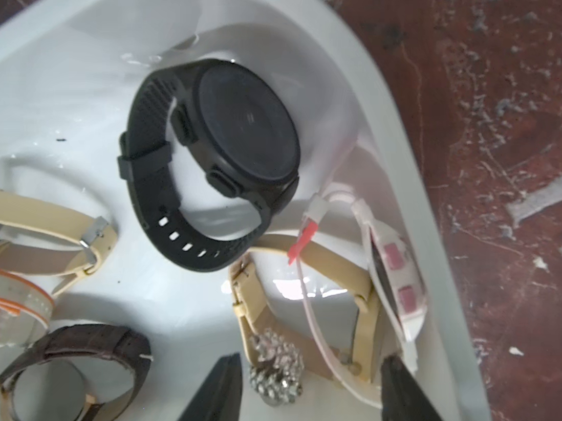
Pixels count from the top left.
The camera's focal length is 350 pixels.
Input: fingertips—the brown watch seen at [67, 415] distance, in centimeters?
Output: 17.6
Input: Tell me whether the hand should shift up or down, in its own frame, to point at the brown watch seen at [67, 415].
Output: down
